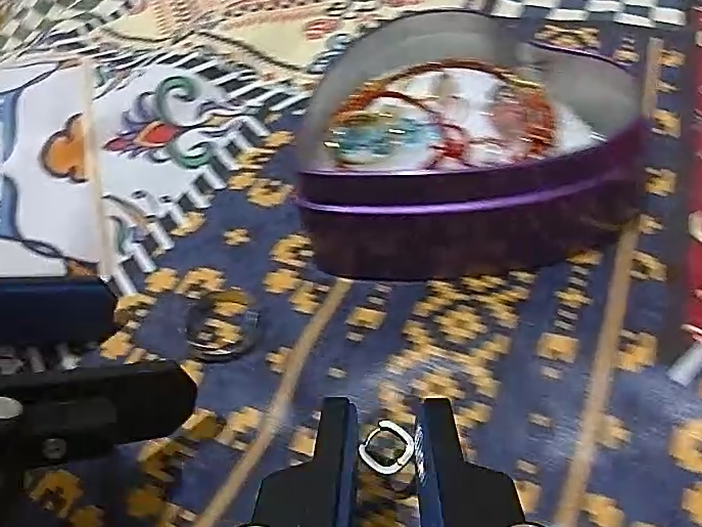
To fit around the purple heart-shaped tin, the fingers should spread 3.7 inches.
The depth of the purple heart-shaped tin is 5.8 inches.
